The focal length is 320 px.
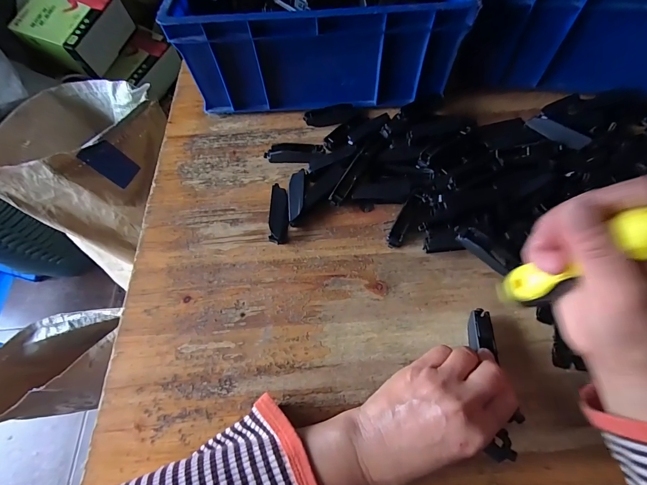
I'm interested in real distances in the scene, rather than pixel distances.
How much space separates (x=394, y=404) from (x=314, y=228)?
19.5 cm

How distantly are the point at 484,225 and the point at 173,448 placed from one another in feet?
1.164

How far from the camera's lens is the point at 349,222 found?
14.26 inches

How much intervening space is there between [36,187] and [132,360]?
0.453 metres

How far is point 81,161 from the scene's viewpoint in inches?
21.39

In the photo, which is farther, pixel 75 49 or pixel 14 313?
pixel 14 313

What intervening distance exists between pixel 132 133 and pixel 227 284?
425mm

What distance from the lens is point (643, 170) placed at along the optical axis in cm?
34.9

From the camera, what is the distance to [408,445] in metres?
0.213

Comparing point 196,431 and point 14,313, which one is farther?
point 14,313

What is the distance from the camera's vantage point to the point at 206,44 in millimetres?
361

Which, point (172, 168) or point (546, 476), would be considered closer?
point (546, 476)

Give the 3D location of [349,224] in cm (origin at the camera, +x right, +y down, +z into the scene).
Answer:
(2.9, -2.0, 36.1)

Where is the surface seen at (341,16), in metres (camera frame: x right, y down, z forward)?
(0.019, -0.233, 0.333)

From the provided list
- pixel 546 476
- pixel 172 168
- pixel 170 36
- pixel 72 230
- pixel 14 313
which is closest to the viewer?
pixel 546 476

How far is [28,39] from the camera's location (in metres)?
0.972

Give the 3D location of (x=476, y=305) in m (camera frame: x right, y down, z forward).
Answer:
(0.149, 0.061, 0.314)

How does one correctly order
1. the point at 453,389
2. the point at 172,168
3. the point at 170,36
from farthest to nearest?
the point at 172,168
the point at 170,36
the point at 453,389

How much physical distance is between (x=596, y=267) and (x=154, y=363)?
1.140ft

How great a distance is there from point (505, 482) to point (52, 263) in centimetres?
127.3

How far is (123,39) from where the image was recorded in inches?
41.90

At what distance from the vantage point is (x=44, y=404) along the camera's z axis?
1.730 ft

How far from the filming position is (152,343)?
1.019 feet
